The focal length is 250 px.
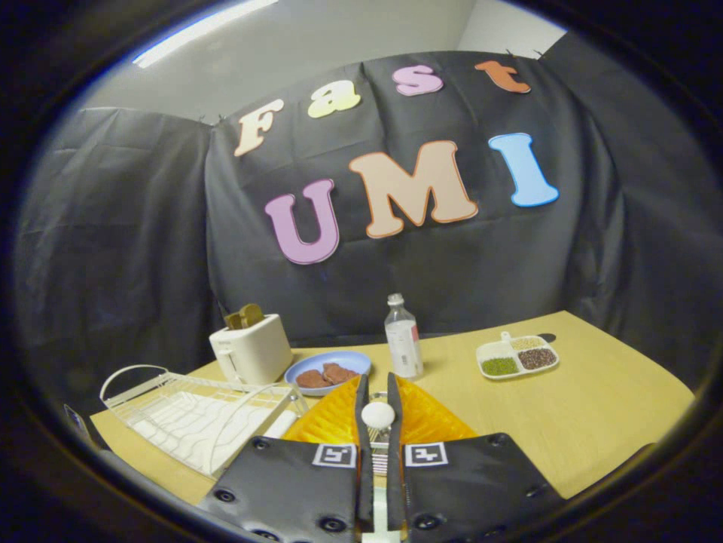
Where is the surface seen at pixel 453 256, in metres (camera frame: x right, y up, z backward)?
(0.265, 0.053, -0.677)

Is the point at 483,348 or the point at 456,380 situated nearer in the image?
the point at 456,380

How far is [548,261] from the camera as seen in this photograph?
554 mm

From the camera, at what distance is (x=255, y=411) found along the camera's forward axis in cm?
35.5

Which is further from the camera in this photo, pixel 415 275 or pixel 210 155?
pixel 210 155

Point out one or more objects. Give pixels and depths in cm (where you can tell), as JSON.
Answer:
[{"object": "white spoon", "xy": [379, 415], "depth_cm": 9.0}, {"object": "white wire dish rack", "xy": [194, 415]}, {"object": "upright clear bottle", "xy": [402, 337]}, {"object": "white divided tray", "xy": [516, 354], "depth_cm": 38.2}, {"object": "blue dish", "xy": [300, 370], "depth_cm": 53.3}, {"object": "wooden table", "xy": [593, 415]}]

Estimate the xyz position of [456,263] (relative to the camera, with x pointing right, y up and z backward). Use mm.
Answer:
(274, 28, -677)

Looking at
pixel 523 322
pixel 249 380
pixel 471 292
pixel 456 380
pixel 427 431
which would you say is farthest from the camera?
pixel 471 292

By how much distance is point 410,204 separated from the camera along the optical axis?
702 mm

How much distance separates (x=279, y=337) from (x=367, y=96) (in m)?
0.979

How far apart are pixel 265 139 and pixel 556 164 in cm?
109.4

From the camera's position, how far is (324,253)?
2.662ft

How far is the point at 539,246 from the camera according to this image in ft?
1.855

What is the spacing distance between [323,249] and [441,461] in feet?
2.592

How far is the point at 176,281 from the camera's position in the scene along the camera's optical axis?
2.549 feet

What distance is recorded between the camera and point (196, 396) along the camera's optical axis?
40.5 centimetres

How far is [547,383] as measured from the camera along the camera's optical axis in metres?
0.277

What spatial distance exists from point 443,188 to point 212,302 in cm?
102.1
